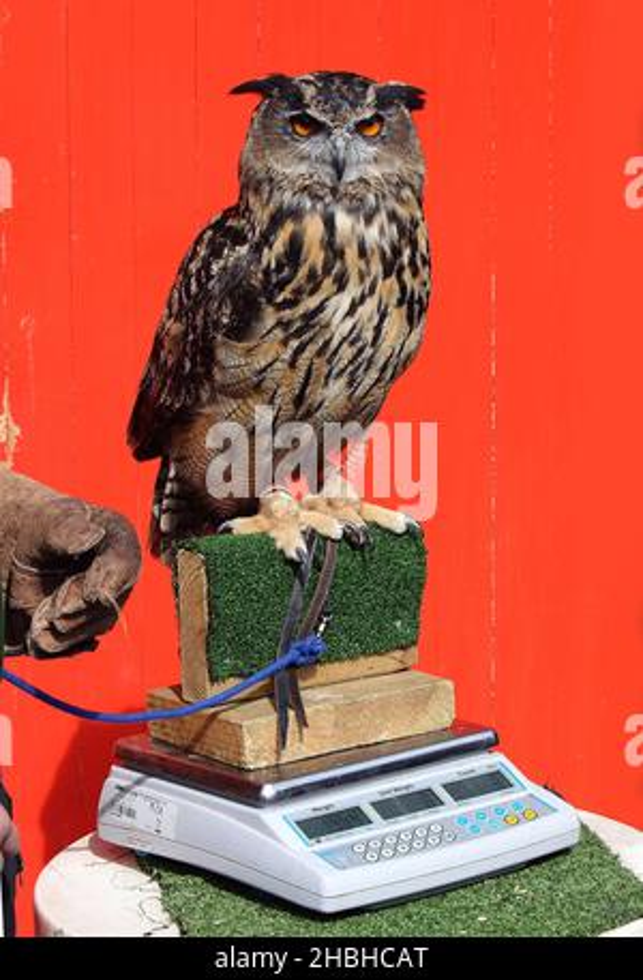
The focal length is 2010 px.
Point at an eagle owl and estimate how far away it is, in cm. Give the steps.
Position in the image: (292, 303)
Edge pixels: (211, 530), (369, 80)
Apparent span = sqrt((369 - 211)^2 + (530 - 80)^2) = 477 px
Physical span ≈ 40.6 cm
Depth = focal length * physical span / apparent span = 2010 * 40.6 / 477 = 171.1 cm
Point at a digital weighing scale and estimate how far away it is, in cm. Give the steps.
Position in the image: (339, 818)
Edge pixels: (99, 813), (579, 826)
Apparent span = sqrt((579 - 99)^2 + (826 - 813)^2) = 480 px
Physical span ≈ 36.6 cm
Depth = focal length * physical span / apparent span = 2010 * 36.6 / 480 = 153.3 cm
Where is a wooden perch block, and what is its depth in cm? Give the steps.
Position in the image: (324, 719)
Edge pixels: (153, 736), (453, 702)
Apparent span = sqrt((453 - 153)^2 + (736 - 702)^2) = 302 px
Physical span ≈ 24.1 cm
Depth = focal length * physical span / apparent span = 2010 * 24.1 / 302 = 160.4 cm
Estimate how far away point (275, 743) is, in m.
1.564
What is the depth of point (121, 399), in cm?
209.8
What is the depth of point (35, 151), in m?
2.017
